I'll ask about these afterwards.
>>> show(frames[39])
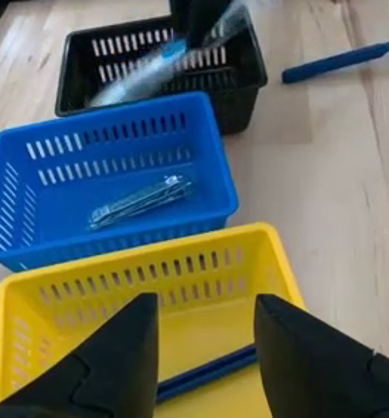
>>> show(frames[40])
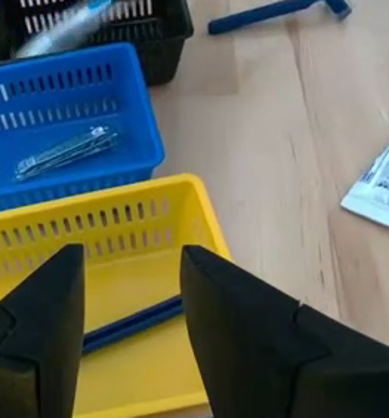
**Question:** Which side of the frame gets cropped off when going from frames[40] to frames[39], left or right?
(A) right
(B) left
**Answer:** A

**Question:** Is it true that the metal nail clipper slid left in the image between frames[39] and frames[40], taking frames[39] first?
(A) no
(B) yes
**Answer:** B

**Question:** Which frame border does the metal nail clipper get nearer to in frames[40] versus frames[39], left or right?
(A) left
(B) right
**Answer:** A

